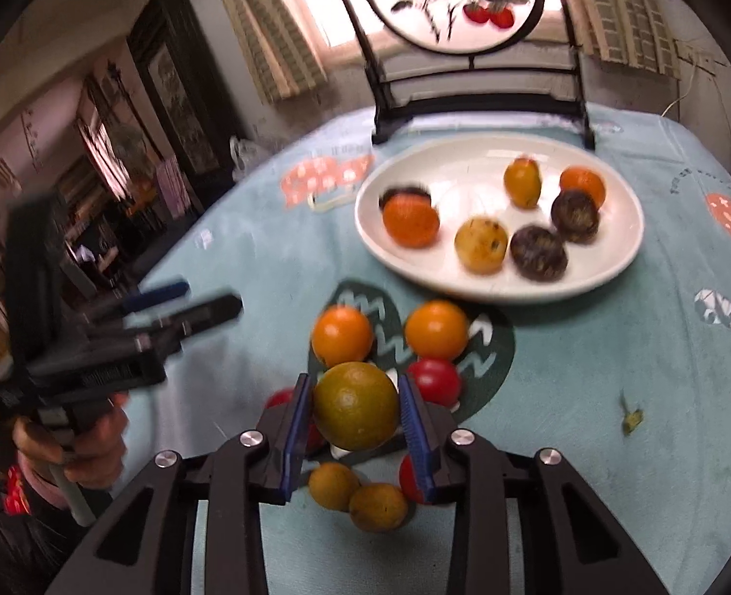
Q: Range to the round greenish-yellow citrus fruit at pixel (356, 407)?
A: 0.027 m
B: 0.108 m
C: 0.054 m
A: B
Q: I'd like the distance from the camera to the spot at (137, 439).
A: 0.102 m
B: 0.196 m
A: B
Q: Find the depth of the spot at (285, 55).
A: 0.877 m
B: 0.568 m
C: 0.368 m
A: A
